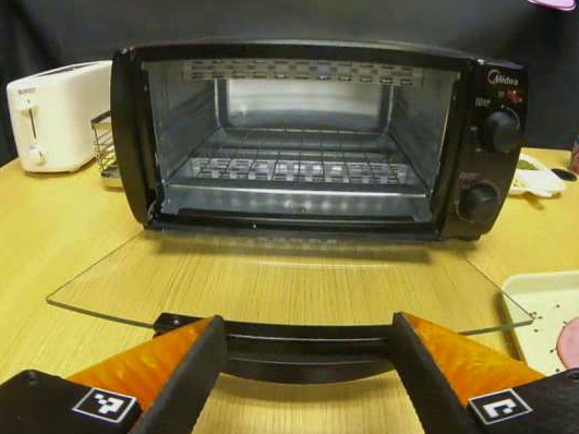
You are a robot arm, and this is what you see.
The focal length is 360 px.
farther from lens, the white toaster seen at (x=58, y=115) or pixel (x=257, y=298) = the white toaster seen at (x=58, y=115)
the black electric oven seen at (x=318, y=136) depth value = 17.9 in
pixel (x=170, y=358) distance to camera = 4.4 in
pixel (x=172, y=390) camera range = 3.5 in
